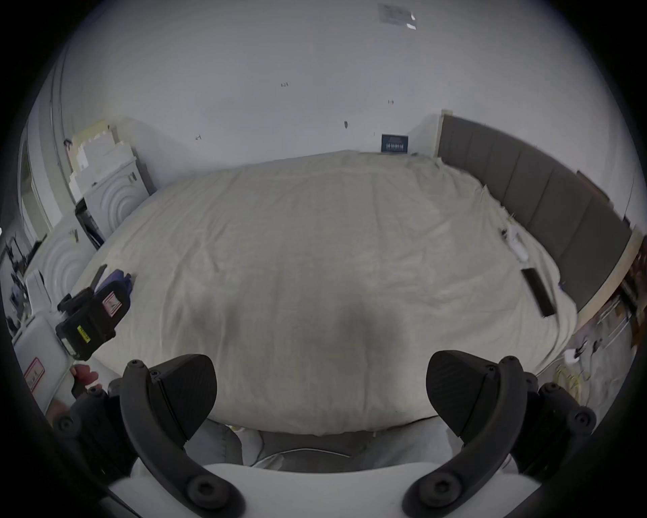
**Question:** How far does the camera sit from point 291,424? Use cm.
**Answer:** Around 20.4 cm

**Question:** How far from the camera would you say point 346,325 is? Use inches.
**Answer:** Around 12.2 in

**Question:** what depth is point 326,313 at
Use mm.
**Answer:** Around 329 mm

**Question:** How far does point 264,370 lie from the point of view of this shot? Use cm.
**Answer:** Around 26.2 cm

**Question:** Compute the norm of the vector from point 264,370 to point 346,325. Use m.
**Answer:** Around 0.155 m

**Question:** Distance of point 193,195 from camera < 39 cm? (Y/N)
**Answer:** N

